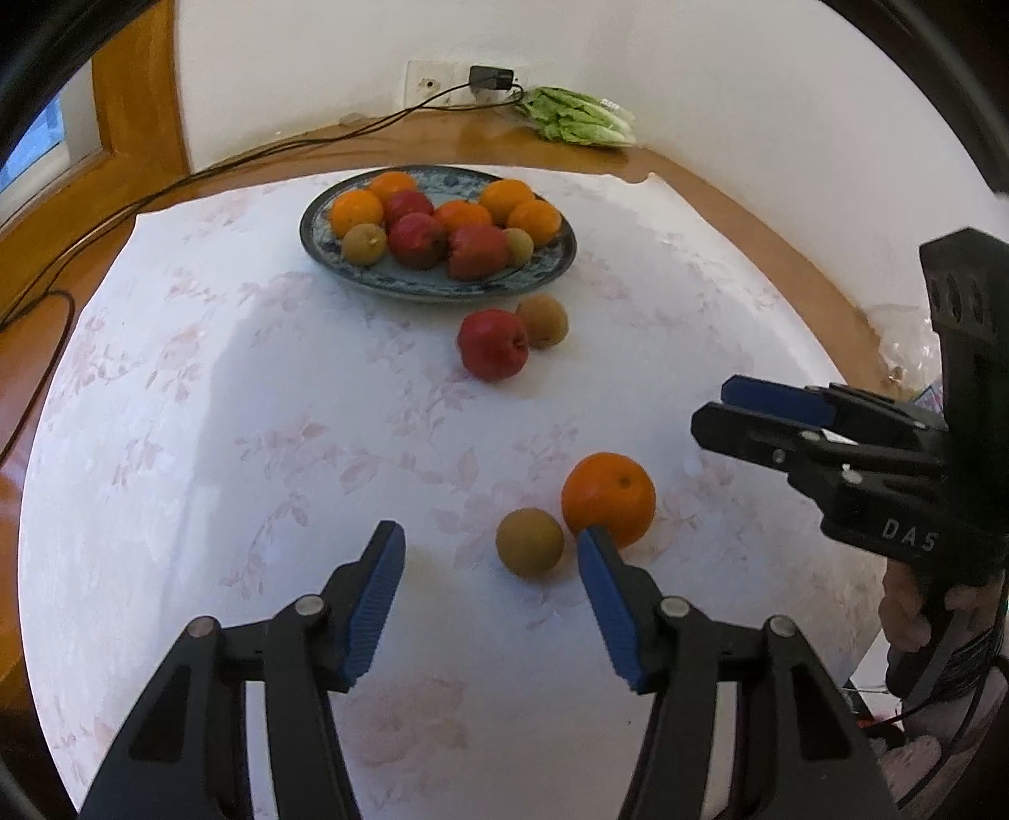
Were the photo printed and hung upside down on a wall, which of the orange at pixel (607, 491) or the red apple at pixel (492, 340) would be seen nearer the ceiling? the orange
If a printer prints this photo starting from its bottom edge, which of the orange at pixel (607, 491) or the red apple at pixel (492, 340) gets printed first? the orange
